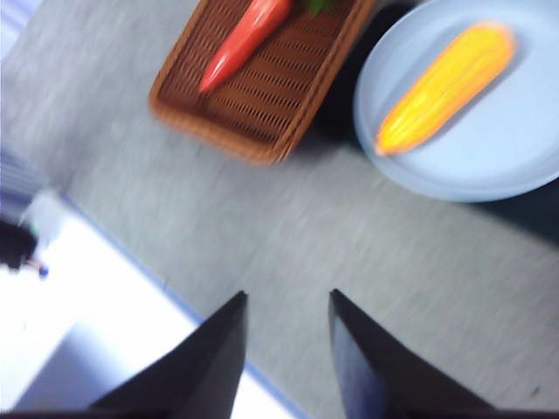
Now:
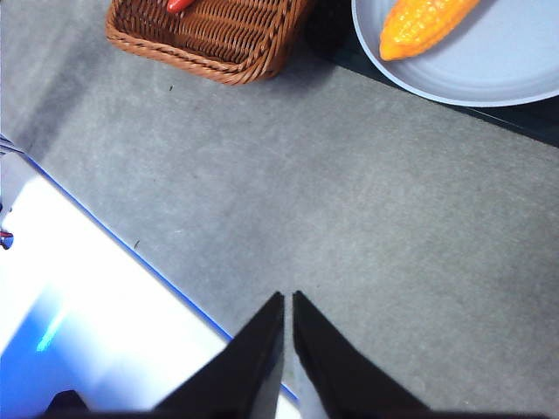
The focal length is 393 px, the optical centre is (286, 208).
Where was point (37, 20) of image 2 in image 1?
[73, 75]
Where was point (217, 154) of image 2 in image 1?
[239, 211]
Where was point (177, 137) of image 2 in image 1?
[205, 193]
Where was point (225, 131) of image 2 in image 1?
[247, 191]
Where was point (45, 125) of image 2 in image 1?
[81, 170]
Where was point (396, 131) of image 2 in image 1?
[386, 204]
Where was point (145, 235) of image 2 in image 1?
[175, 273]
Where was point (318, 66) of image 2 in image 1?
[326, 146]
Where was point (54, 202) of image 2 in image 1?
[90, 241]
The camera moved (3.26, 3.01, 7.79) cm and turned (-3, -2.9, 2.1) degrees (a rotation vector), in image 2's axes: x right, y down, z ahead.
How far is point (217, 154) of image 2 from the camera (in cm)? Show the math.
Match in image 1: (239, 211)
Lens distortion: small
Without the rotation = (239, 211) rotated by (3, 2.9, -2.1) degrees = (259, 192)
Shift in x = 259 − 217 = 42 px
Pixels from centre = 259 − 286 = -27 px
Depth = (focal length × move right − pixels from centre × move ahead) ÷ shift = (393 × 3.26 − (-27) × 7.79) ÷ 42 = (1281.18 − (-210.33)) ÷ 42 = 1491.51 ÷ 42 = 35.5 cm
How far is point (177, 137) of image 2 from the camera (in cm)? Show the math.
Match in image 1: (205, 193)
Lens distortion: small
Without the rotation = (205, 193) rotated by (3, 2.9, -2.1) degrees = (224, 175)
Shift in x = 224 − 177 = 47 px
Pixels from centre = 224 − 286 = -62 px
Depth = (focal length × move right − pixels from centre × move ahead) ÷ shift = (393 × 3.26 − (-62) × 7.79) ÷ 47 = (1281.18 − (-482.98)) ÷ 47 = 1764.16 ÷ 47 = 37.5 cm
